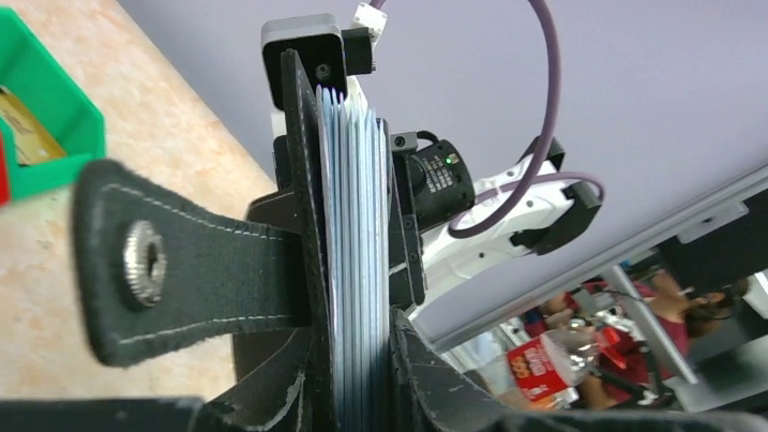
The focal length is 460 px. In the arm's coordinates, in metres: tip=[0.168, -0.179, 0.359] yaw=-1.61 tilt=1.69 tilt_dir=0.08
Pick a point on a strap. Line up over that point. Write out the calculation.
Strap: at (191, 273)
Where the gripper would land: below the image
Error right in the image ≈ -0.061 m
Error up in the image ≈ -0.047 m, after correcting for the viewing angle (in raw pixels, the point is above the landing spot)
Image right, in the arm's axes = (cos(yaw), sin(yaw)) = (cos(-1.61), sin(-1.61)) = (-0.039, -0.999)
Image up, in the arm's axes = (-sin(yaw), cos(yaw)) = (0.999, -0.039)
Move = error right × image right + error up × image up = -0.061 × (-0.039, -0.999) + (-0.047) × (0.999, -0.039) = (-0.045, 0.063) m
Goal = tip + move = (0.168, -0.179) + (-0.045, 0.063) = (0.123, -0.116) m
Length of the move = √((-0.045)² + 0.063²) = 0.077 m
Lined up to begin with (within 0.02 m)? 0.077 ≥ 0.02, so no
